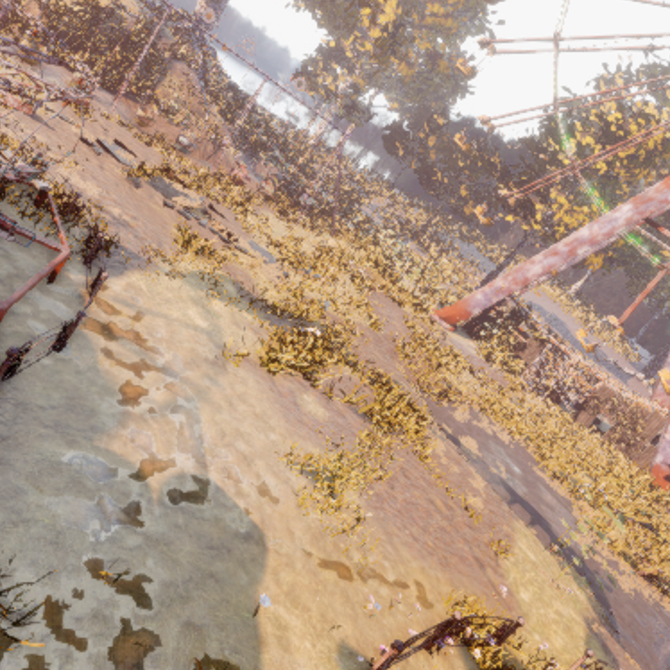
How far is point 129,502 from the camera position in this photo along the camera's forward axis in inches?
358

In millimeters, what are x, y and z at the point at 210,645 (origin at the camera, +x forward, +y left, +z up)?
(8101, 1668, -4091)

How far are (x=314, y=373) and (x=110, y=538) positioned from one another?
8.25m

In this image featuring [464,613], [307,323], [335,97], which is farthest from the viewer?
[335,97]

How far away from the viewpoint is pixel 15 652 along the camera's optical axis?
6.50 metres

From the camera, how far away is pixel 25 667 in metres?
6.47

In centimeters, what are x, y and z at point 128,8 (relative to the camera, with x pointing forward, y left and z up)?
(3339, 1280, 2025)

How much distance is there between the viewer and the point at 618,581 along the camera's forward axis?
68.3ft

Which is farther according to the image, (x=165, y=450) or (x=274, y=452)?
(x=274, y=452)

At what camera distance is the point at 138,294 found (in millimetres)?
14487

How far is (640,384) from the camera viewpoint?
217 ft

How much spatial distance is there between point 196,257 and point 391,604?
42.1 feet

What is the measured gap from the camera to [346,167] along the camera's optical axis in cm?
6800

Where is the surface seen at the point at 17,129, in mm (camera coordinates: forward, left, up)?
(17652, 10184, 6605)

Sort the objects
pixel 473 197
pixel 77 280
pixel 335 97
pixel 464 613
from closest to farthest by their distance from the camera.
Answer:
pixel 464 613
pixel 77 280
pixel 473 197
pixel 335 97

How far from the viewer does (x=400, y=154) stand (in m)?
66.2

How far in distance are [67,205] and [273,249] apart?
11990 mm

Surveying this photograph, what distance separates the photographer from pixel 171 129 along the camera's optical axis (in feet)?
112

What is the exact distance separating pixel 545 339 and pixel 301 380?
2545 cm

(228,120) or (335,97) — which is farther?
(335,97)

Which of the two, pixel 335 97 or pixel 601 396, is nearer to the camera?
pixel 601 396

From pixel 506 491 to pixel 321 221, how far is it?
81.4 ft

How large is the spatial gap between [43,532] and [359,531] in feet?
21.2
